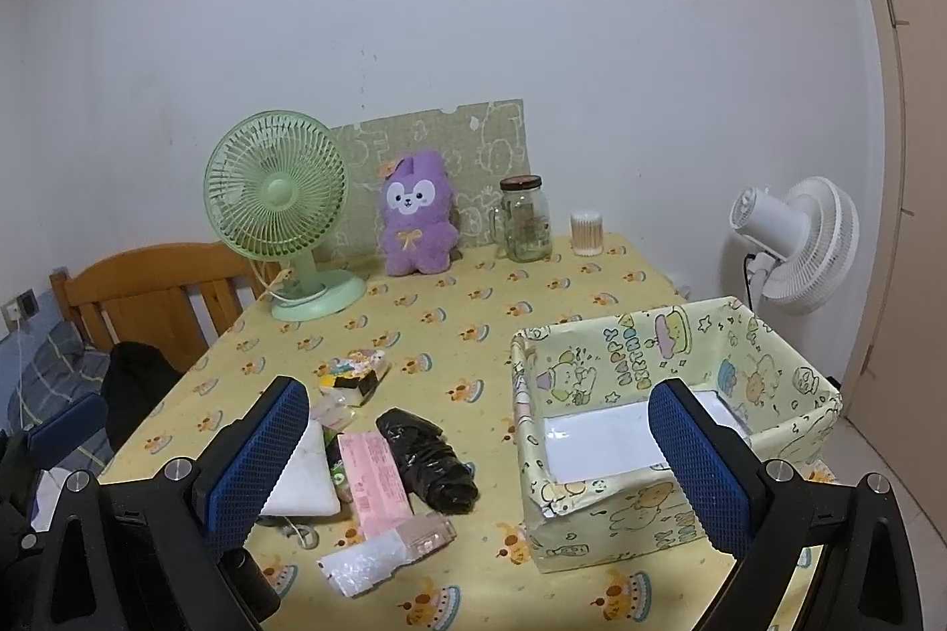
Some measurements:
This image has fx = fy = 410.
### What is the longest dimension of the purple plush at (417,215)?
around 21.8 centimetres

### Compute the depth of the cotton swab tub at (587,233) in camera coordinates.
around 68.7 centimetres

### How wide should I open the fingers to get around the purple plush at (417,215)?
around 12.3 centimetres

### Given the colourful sponge pack at (353,373) and the white floor fan at (799,244), return the one farther from the camera.
the white floor fan

### Given the paper-wrapped box at (604,518) and the crumpled black plastic bag at (427,456), return the one farther from the camera.
the crumpled black plastic bag

